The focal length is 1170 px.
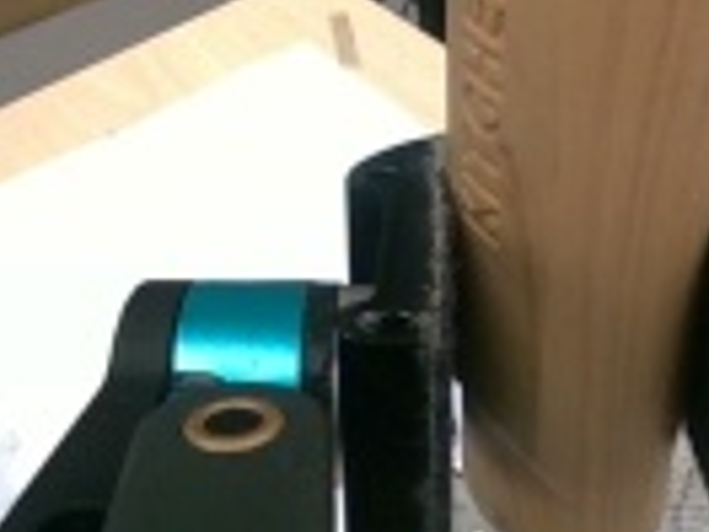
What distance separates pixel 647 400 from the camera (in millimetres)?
97

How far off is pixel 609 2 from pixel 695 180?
0.016 m

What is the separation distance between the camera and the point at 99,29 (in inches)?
78.43

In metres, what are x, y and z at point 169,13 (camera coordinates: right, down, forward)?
(-0.312, -0.434, 2.005)

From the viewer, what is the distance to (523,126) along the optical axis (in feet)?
0.279

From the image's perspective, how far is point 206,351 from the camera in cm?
8.3

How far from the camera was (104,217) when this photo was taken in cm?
62.9

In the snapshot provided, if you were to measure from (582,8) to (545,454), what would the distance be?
4.0cm

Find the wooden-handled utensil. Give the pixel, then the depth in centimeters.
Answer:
[615, 34], 8.0 centimeters

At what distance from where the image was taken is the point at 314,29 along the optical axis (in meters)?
0.756

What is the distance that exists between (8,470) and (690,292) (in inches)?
18.27

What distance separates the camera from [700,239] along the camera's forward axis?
9.1 cm

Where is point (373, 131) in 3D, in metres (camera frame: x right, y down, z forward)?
(0.012, -0.075, 0.647)

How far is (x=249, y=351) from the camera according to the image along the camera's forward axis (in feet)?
0.270
